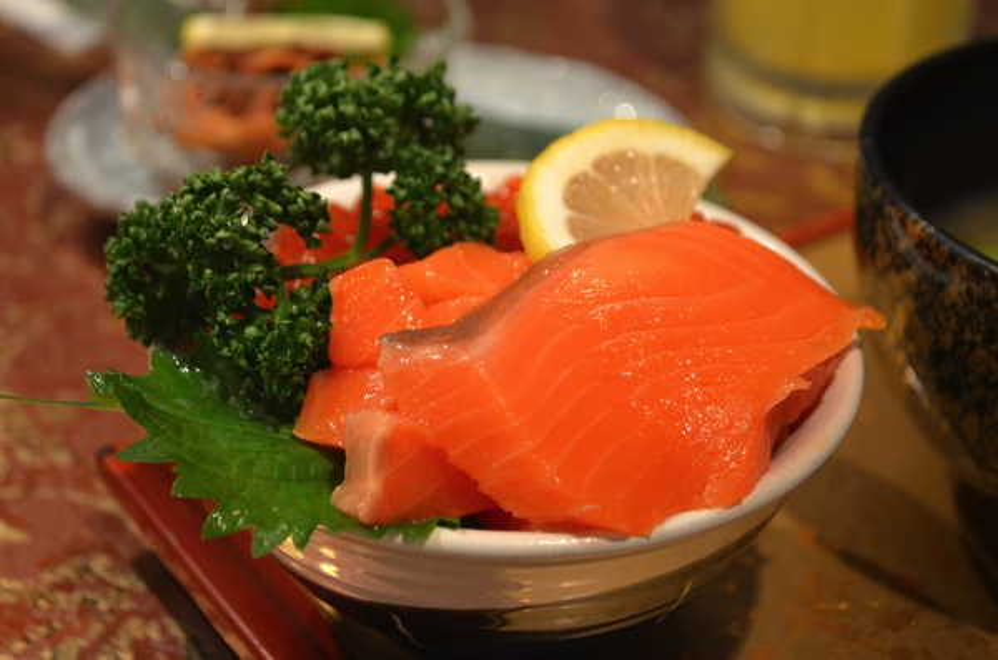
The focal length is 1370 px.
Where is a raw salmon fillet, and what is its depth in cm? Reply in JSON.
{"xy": [619, 378], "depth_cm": 22.9}
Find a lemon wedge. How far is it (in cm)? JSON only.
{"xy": [614, 182], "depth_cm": 27.9}
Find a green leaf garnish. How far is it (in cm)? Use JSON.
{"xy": [232, 458], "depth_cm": 23.4}
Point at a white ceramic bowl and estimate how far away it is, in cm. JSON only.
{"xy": [559, 566], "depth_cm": 21.8}
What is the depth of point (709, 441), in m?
0.228
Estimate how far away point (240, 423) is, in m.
0.244
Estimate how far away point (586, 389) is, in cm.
22.6
